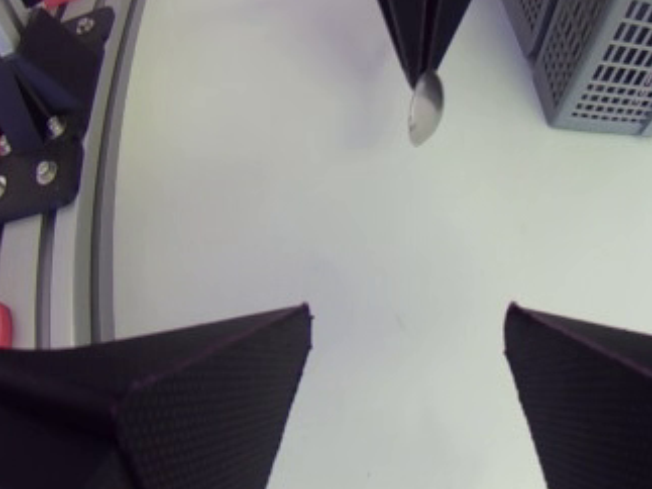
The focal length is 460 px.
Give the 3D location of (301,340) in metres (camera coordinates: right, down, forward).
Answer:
(-0.007, 0.024, 0.115)

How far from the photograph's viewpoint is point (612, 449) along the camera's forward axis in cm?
5.7

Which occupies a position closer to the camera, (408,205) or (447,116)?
(408,205)

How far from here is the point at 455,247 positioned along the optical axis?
224 mm

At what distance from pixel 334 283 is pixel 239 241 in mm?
55

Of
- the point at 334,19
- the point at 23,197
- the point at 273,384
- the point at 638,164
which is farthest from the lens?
the point at 334,19

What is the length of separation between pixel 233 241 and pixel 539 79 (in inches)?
8.22

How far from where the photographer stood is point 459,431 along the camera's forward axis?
188mm

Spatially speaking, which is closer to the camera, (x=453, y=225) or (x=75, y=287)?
(x=75, y=287)

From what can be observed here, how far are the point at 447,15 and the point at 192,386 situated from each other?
0.166 m

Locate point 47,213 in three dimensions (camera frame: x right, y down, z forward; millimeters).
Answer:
(-149, -12, 211)

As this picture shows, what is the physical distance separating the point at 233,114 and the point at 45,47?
12.4 centimetres

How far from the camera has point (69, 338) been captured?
18.2 cm

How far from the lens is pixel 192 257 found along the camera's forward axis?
0.772 ft

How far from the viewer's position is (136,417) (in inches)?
2.12

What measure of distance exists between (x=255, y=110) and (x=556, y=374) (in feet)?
0.776

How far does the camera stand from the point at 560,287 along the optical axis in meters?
0.209

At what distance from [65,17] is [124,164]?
143 millimetres

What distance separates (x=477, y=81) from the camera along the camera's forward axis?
26.6 cm

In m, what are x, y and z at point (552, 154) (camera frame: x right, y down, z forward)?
(0.131, -0.051, 0.240)

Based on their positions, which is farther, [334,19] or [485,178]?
[334,19]

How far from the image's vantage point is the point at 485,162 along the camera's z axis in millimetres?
242

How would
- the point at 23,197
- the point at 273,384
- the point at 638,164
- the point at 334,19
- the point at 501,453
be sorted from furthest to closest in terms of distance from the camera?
1. the point at 334,19
2. the point at 638,164
3. the point at 23,197
4. the point at 501,453
5. the point at 273,384
